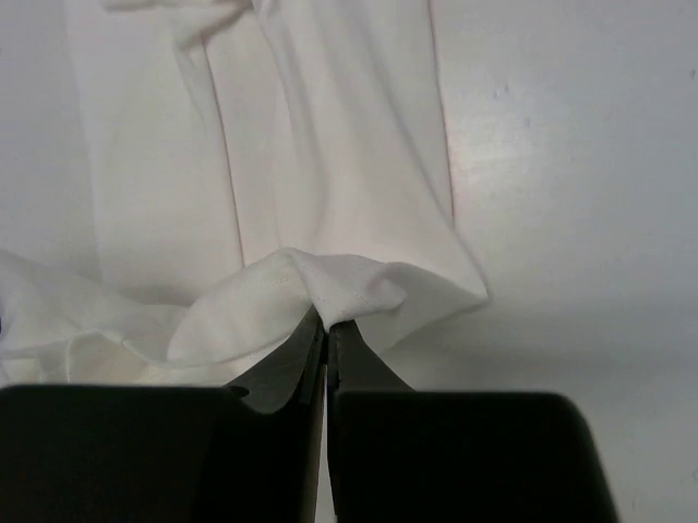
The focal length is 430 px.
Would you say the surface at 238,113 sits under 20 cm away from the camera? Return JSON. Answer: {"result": false}
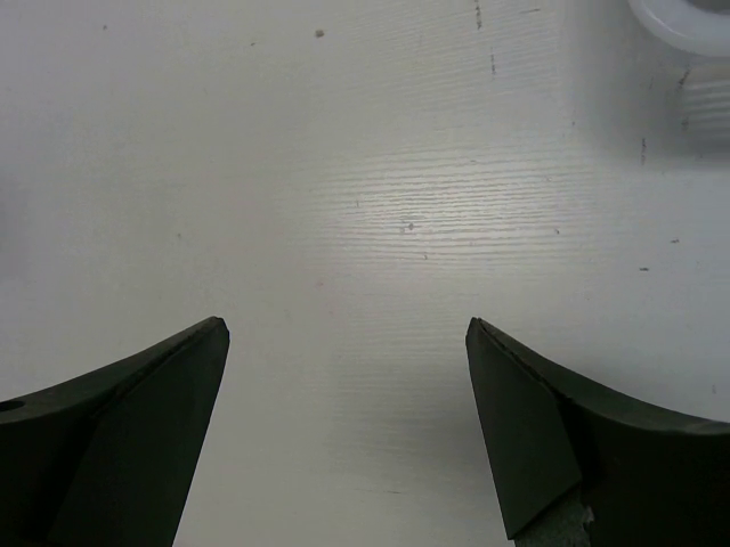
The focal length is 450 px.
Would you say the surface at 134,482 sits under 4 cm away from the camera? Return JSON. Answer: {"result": false}
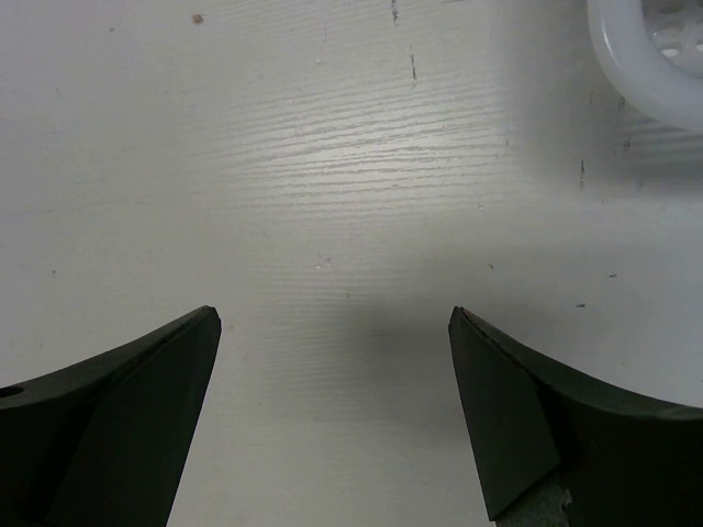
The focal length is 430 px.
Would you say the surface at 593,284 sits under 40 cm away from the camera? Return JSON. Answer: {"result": true}
